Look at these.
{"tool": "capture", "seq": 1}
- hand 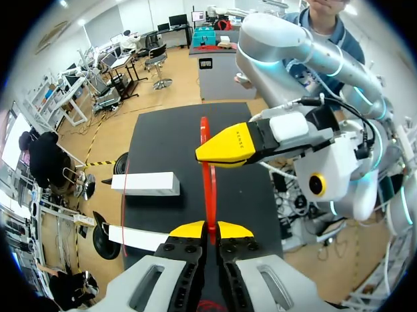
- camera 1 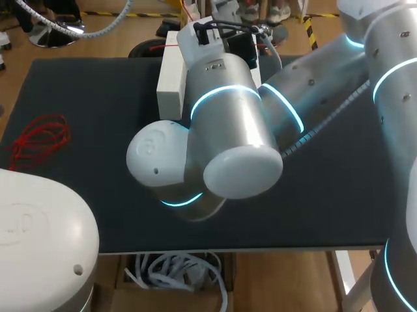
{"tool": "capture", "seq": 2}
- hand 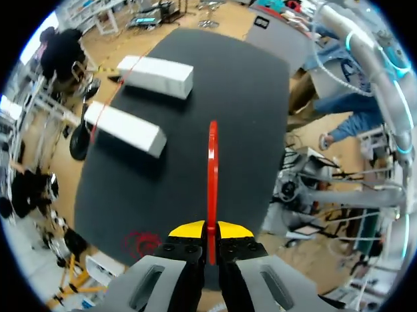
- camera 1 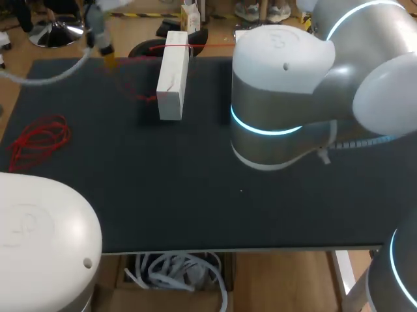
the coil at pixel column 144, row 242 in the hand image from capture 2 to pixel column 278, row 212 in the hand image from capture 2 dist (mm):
1112
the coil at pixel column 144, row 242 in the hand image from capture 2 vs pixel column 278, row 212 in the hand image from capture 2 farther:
pixel column 278, row 212 in the hand image from capture 2
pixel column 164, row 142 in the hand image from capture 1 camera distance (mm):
697
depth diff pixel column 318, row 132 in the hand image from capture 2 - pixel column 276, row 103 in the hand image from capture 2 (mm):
954
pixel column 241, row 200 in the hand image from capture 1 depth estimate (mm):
543
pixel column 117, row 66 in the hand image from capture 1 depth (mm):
1524
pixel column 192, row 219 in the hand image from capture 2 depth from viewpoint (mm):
399
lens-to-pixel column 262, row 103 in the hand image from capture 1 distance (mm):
1894
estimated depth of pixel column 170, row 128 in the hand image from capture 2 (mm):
442
